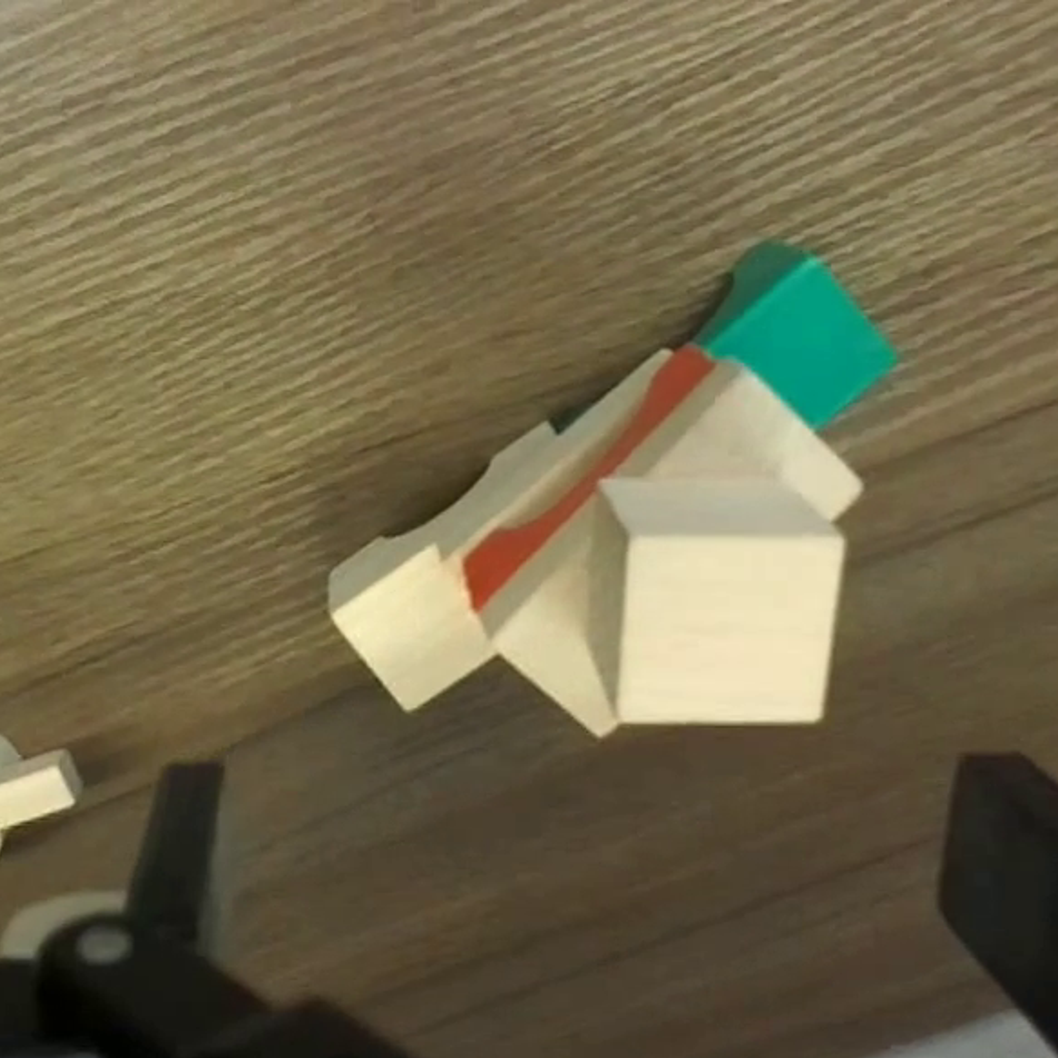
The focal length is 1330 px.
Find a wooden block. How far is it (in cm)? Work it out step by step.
Location: (708, 550)
Edges: (715, 481), (715, 723)
Apparent size = 723 - 481 = 242 px
Physical size ≈ 3.7 cm
Distance from the camera = focal length * physical size / apparent size = 1330 * 3.7 / 242 = 20.3 cm
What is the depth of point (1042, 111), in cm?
27.6
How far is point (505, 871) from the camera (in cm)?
35.0
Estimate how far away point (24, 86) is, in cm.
27.2
